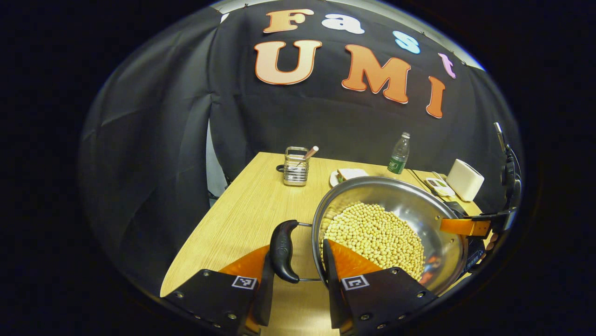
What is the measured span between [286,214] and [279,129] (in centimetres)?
53.9

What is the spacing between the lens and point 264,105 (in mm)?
662

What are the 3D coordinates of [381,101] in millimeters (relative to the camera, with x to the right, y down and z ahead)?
(398, -377, 558)

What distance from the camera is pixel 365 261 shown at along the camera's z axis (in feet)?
0.29

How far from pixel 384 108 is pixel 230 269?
0.81m

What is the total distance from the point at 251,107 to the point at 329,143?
45.8cm

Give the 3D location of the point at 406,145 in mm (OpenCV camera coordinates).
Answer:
(381, -99, 419)

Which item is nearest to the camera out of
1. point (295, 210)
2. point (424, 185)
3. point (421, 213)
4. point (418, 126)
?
point (421, 213)

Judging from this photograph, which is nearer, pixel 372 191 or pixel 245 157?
pixel 372 191

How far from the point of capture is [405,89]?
486mm

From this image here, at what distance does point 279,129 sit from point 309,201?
1.621ft

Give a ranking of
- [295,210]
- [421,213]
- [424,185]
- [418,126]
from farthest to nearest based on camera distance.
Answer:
[418,126], [424,185], [295,210], [421,213]

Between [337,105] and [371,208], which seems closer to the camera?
[371,208]

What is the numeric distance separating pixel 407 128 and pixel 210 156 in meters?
1.06

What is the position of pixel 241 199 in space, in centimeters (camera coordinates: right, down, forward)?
(-14.3, 8.2, 34.8)

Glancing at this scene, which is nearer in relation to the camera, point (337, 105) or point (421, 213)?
point (421, 213)

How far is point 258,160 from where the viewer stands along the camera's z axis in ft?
1.85

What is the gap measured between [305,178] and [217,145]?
52.7cm

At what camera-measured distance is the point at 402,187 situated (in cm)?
24.9

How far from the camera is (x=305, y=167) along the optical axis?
0.43 m

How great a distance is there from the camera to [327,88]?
0.57 m

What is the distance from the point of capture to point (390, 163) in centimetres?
47.6

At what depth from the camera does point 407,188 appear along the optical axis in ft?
0.81
